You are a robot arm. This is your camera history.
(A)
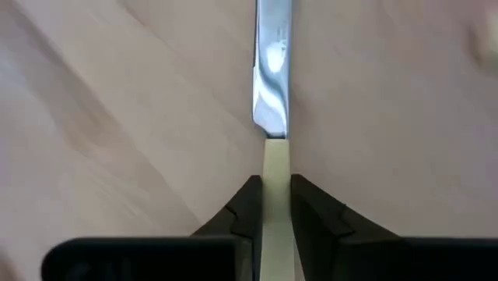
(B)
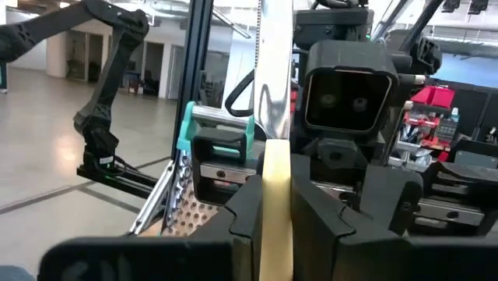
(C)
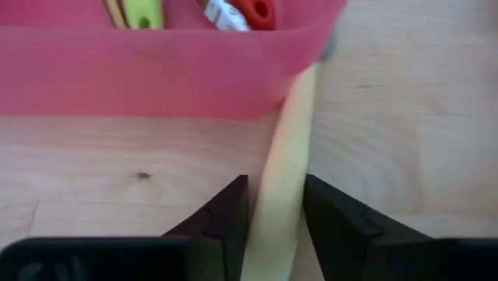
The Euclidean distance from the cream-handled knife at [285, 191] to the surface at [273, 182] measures 0.005 m.
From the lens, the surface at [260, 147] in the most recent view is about 0.102 m away.
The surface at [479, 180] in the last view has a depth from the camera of 0.104 m.
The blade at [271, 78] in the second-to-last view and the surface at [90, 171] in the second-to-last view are 0.668 m apart.
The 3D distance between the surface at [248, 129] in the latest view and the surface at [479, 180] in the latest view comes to 0.098 m.
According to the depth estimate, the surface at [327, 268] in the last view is 0.081 m from the camera.
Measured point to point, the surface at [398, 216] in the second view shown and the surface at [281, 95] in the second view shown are 0.079 m apart.
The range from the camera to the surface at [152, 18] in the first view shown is 0.126 m.
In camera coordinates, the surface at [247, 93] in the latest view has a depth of 0.092 m.
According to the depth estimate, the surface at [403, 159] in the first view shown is 0.106 m from the camera.
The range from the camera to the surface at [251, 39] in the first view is 0.119 m.
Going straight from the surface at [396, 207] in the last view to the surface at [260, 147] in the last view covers 0.060 m.
